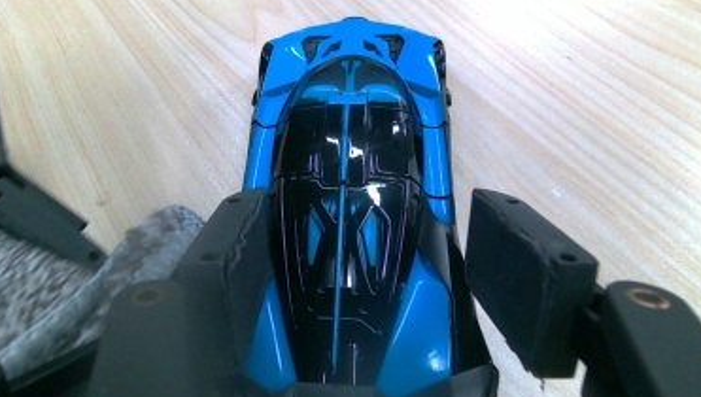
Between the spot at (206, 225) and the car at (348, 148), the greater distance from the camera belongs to the car at (348, 148).
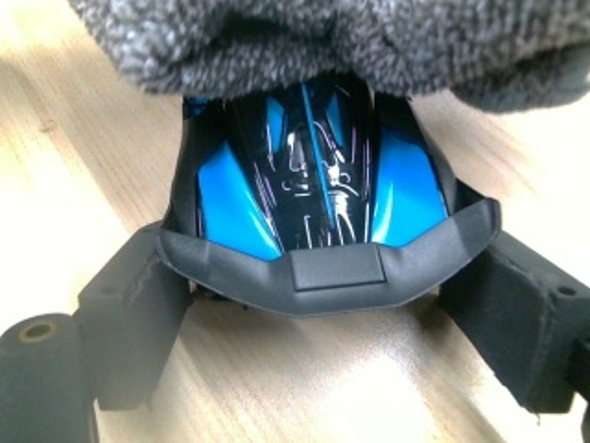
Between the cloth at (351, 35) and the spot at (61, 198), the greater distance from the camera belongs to the spot at (61, 198).
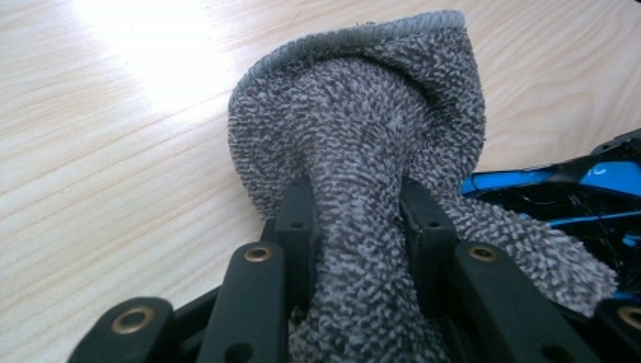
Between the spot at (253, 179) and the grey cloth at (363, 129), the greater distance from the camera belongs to the spot at (253, 179).
